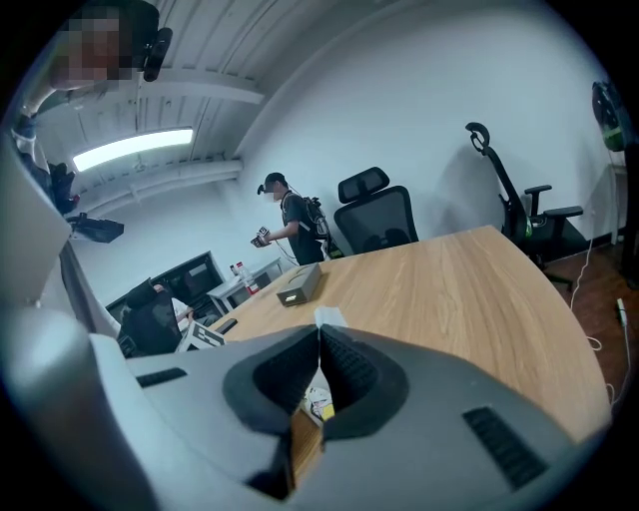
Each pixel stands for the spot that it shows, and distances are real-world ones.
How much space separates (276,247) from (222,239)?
1094 millimetres

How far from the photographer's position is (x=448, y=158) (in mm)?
853

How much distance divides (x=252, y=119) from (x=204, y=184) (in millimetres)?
1517

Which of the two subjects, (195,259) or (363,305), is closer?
(363,305)

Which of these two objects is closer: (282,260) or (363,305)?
(363,305)

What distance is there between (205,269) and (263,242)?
188.9 cm

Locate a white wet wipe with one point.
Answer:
(328, 318)

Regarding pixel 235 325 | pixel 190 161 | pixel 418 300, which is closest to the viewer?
pixel 418 300

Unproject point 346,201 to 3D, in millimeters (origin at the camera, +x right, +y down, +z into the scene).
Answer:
(190, -360, 1015)

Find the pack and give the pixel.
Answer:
[318, 402]

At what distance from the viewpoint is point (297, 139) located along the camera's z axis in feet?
4.85

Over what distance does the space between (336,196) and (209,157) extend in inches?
103.35

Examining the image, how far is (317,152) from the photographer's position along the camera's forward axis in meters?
1.43

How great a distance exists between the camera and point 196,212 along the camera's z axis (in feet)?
7.06

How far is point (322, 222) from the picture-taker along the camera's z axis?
1.37 m

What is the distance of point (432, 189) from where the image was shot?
1.02 metres

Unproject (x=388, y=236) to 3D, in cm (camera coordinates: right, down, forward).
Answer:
(45.8, -11.0, 94.8)

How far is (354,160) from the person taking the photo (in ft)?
4.18

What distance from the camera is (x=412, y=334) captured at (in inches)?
9.15
